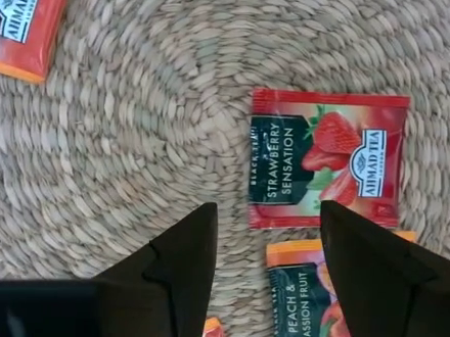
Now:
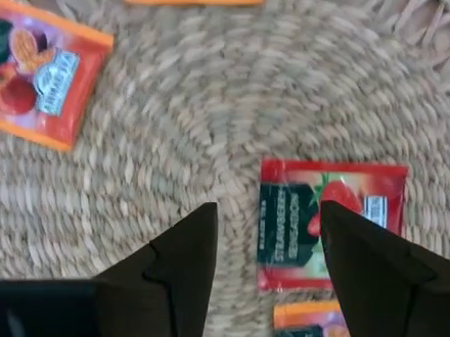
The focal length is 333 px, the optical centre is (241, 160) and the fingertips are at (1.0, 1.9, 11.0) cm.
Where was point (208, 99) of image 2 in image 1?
[193, 25]
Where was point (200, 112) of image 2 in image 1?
[186, 40]
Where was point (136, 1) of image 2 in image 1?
out of view
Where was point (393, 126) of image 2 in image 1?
[395, 54]
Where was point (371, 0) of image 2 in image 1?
out of view
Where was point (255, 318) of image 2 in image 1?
[247, 256]
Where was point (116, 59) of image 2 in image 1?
out of view
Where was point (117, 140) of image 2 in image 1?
[94, 71]
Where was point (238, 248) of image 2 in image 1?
[229, 185]
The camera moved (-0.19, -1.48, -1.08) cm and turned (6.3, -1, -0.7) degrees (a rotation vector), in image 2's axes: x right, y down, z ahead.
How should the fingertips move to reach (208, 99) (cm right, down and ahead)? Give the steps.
In image 1: (193, 25)
Lens distortion: small
Corrected for the turn = (193, 25) rotated by (-6.3, 1, 0.7) degrees = (202, 66)
Parallax in y = 66 - 99 = -33 px
Pixels from centre = 66 - 160 = -94 px
Depth = (focal length * move down - pixels from centre * move ahead) / parallax = (333 * (-1.48) - (-94) * (-1.08)) / (-33) = (-492.84 - 101.52) / (-33) = -594.36 / (-33) = 18.0 cm
Right of the camera = (x - centre x) * depth / focal length = (208 - 241) * 18.0 / 333 = -1.8 cm
Down from the camera = (y - centre y) * depth / focal length = (99 - 160) * 18.0 / 333 = -3.3 cm
Offset = (right, down, depth) - fingertips = (-1.8, -3.3, 18.0) - (1.0, 1.9, 11.0) = (-2.8, -5.2, 7.0) cm
Between the fingers? no
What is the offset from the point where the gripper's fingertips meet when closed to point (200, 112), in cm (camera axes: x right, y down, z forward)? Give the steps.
In image 1: (186, 40)
Lens distortion: small
Corrected for the turn = (186, 40) rotated by (-6.3, 1, 0.7) degrees = (195, 80)
Parallax in y = 80 - 112 = -32 px
Pixels from centre = 80 - 160 = -80 px
Depth = (focal length * move down - pixels from centre * move ahead) / parallax = (333 * (-1.48) - (-80) * (-1.08)) / (-32) = (-492.84 - 86.4) / (-32) = -579.24 / (-32) = 18.1 cm
Right of the camera = (x - centre x) * depth / focal length = (200 - 241) * 18.1 / 333 = -2.2 cm
Down from the camera = (y - centre y) * depth / focal length = (112 - 160) * 18.1 / 333 = -2.6 cm
Offset = (right, down, depth) - fingertips = (-2.2, -2.6, 18.1) - (1.0, 1.9, 11.0) = (-3.2, -4.5, 7.1) cm
Between the fingers? no
